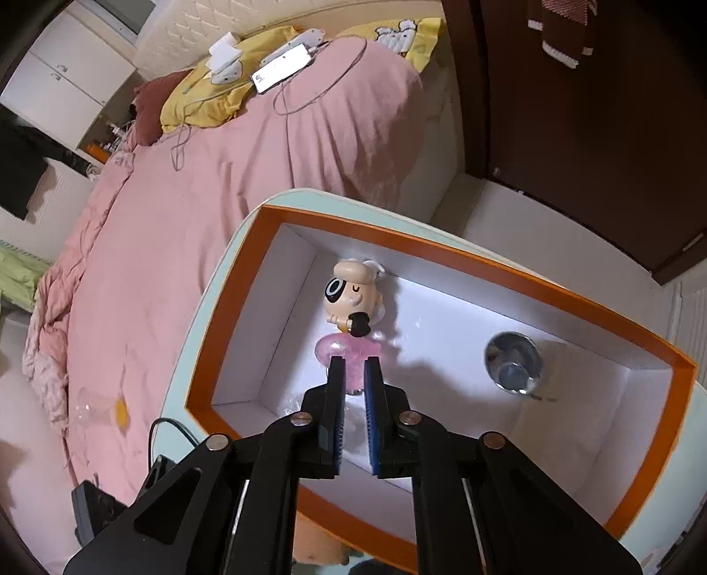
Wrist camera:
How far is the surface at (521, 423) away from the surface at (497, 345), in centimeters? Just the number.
5.3
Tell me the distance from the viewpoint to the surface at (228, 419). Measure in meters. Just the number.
0.137
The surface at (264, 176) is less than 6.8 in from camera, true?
No
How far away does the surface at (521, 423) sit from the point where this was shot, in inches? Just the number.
4.7
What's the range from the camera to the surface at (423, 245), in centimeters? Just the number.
10.3
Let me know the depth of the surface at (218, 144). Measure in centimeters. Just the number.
49.6
